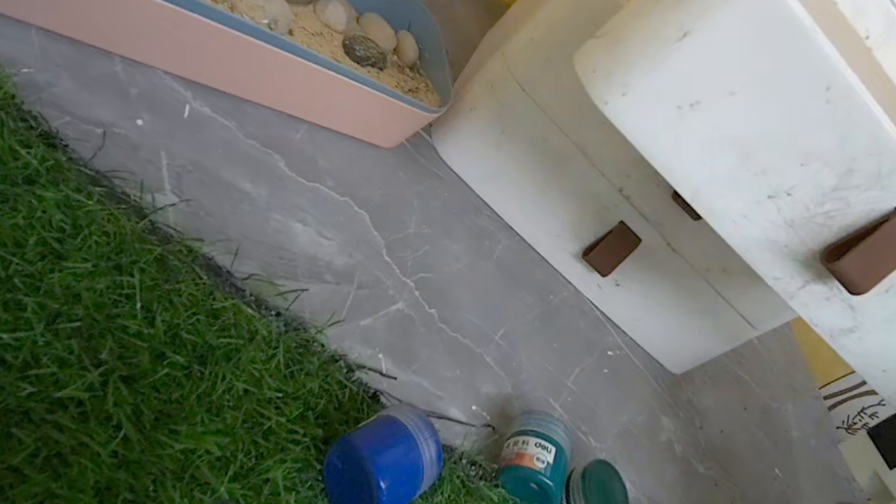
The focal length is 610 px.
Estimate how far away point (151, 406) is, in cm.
20.0
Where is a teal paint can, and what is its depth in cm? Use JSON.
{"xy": [540, 442], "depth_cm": 29.4}
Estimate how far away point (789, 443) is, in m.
0.56
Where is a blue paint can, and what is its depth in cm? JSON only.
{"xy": [383, 461], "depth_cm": 21.9}
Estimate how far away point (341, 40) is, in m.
0.34
